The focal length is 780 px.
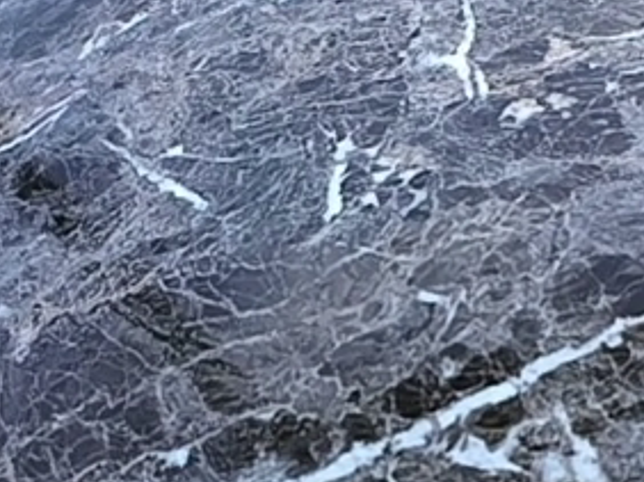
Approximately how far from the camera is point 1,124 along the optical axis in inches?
15.84

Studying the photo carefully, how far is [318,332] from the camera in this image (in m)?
0.249

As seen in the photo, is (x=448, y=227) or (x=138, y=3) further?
(x=138, y=3)

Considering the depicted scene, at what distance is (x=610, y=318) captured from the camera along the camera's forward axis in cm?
21.6

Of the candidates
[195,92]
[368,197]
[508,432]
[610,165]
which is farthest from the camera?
[195,92]

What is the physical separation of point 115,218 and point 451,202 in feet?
0.460

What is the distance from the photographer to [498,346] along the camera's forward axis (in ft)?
0.733

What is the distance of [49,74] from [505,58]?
9.96 inches

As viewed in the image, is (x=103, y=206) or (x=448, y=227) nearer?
(x=448, y=227)

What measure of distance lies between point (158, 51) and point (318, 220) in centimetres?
16.1

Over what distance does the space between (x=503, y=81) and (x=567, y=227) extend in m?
0.075

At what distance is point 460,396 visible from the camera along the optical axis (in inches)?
8.60

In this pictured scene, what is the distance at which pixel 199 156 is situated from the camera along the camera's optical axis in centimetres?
32.1

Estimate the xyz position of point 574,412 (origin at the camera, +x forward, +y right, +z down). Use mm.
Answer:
(203, 69, 46)

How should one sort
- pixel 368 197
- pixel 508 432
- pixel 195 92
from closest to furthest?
1. pixel 508 432
2. pixel 368 197
3. pixel 195 92

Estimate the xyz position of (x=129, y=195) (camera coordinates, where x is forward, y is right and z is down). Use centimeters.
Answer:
(32.4, -8.1, -2.0)

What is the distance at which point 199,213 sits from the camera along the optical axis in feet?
0.989

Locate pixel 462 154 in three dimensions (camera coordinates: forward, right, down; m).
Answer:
(0.273, 0.049, -0.031)

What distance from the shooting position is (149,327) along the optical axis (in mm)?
276

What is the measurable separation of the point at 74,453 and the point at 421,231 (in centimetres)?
14.1

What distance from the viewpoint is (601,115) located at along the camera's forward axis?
0.862ft

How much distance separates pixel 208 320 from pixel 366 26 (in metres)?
0.151

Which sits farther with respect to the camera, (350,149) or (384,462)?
(350,149)
